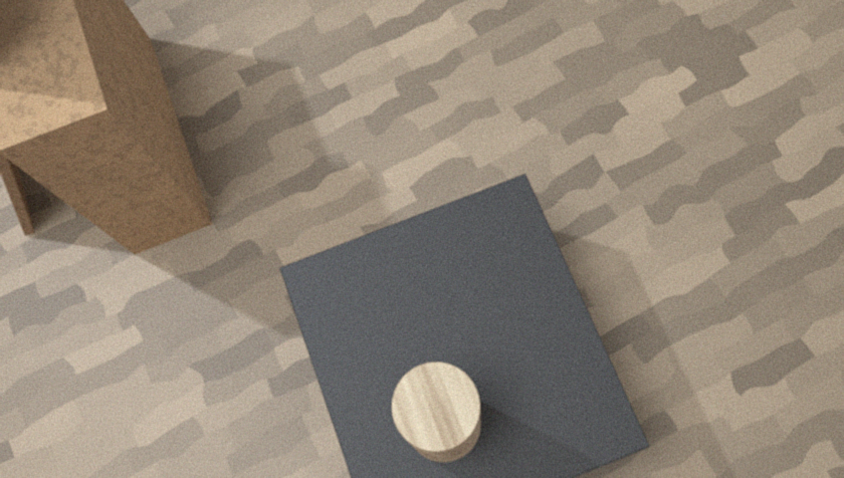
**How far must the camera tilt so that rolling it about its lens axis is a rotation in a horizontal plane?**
18 degrees

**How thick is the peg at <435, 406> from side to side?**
2.7 centimeters

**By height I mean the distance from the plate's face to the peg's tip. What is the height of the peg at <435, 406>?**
5.3 centimeters

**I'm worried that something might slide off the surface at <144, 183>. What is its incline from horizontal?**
90 degrees

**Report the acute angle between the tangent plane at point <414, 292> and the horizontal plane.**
0 degrees

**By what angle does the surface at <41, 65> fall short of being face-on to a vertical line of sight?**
0 degrees

